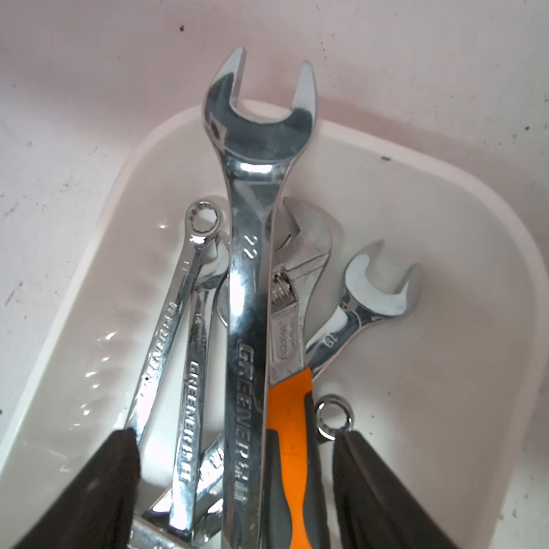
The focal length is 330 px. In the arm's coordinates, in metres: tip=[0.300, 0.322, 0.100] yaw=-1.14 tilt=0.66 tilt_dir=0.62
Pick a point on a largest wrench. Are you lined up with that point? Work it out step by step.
Largest wrench: pixel (259, 149)
Spot straight below the gripper: (260, 412)
Error right in the image ≈ 0.002 m
Error up in the image ≈ 0.099 m
Image right, in the arm's axes = (cos(yaw), sin(yaw)) = (cos(-1.14), sin(-1.14)) = (0.418, -0.909)
Image up, in the arm's axes = (-sin(yaw), cos(yaw)) = (0.909, 0.418)
Move = error right × image right + error up × image up = 0.002 × (0.418, -0.909) + 0.099 × (0.909, 0.418) = (0.091, 0.040) m
Target = tip + move = (0.300, 0.322) + (0.091, 0.040) = (0.391, 0.362) m
Distance to move = √(0.091² + 0.040²) = 0.099 m
Lined up (within 0.02 m)? 0.099 ≥ 0.02, so no
